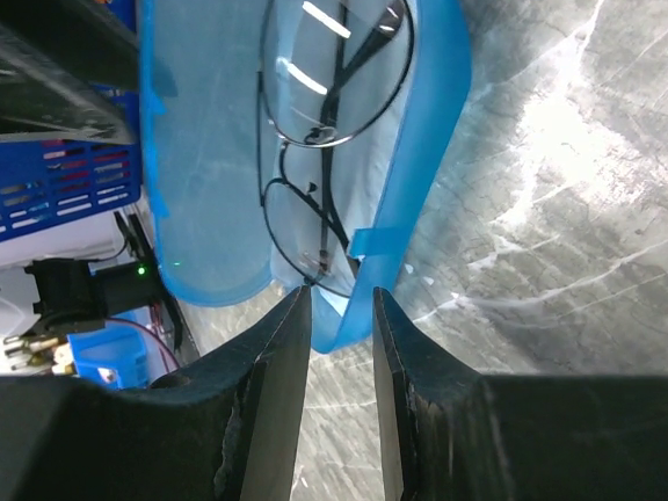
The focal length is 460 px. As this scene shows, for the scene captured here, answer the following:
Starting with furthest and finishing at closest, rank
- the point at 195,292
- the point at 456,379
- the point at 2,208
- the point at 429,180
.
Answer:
the point at 2,208 > the point at 195,292 > the point at 429,180 > the point at 456,379

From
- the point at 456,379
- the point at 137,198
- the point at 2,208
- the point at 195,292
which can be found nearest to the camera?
the point at 456,379

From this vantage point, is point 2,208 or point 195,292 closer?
point 195,292

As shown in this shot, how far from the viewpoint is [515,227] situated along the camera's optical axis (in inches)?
5.18

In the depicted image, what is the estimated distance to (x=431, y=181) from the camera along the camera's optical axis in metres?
0.15

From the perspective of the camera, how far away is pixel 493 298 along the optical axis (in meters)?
0.14

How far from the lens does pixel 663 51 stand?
90 mm

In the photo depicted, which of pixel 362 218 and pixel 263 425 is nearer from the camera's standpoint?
pixel 263 425

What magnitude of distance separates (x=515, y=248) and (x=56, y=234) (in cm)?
93.4

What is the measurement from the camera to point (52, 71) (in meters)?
0.15

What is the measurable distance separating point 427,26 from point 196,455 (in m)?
0.11

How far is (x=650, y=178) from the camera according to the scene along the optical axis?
0.322 ft

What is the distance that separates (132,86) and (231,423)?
160 millimetres

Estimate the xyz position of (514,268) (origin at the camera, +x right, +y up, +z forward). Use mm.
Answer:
(54, -5, 135)

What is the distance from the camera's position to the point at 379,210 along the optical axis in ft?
0.47

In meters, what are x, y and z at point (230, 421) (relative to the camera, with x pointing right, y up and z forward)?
(-0.014, -0.023, 0.063)

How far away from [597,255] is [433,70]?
0.212 ft

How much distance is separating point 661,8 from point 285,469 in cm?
12.9

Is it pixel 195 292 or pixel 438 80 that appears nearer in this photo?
pixel 438 80

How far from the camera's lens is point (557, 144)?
0.12 metres

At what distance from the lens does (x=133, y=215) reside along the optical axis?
2.109ft

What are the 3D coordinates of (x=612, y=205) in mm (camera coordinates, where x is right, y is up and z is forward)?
(68, 11, 106)

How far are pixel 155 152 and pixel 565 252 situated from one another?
0.13m
